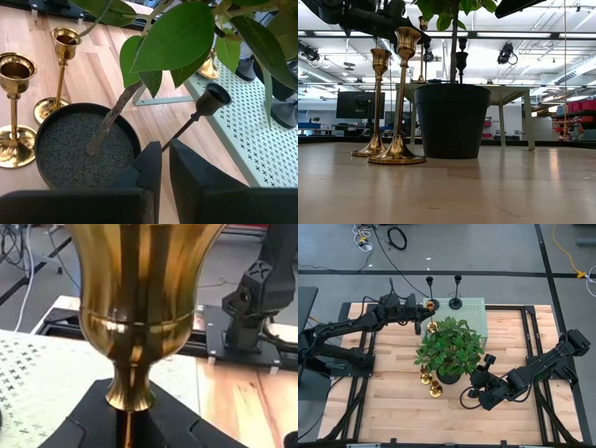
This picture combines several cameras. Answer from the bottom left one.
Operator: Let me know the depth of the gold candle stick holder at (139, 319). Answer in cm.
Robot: 7.5 cm
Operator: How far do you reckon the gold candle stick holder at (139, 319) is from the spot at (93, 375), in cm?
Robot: 26.9 cm
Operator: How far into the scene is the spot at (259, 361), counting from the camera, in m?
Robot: 0.650 m
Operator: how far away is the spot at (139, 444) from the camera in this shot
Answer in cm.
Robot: 8.8 cm
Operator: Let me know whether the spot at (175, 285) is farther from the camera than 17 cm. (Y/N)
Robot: N
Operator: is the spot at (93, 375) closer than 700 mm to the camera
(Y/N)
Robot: Y
